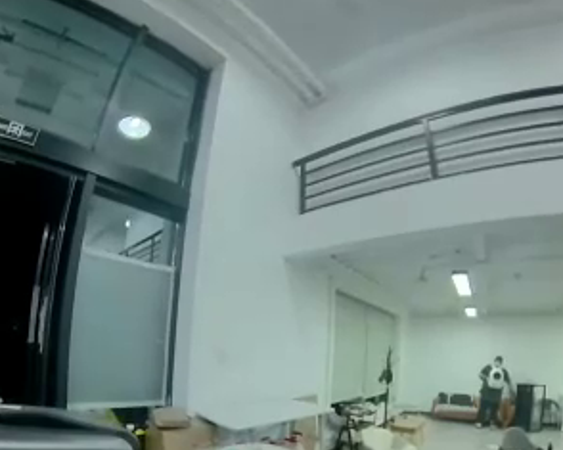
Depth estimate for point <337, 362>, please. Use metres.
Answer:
I'd say 4.10 metres.
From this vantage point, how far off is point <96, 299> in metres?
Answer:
Point <96, 299> sits about 1.96 metres away.
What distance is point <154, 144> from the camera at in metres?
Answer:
Depth: 2.83 metres.
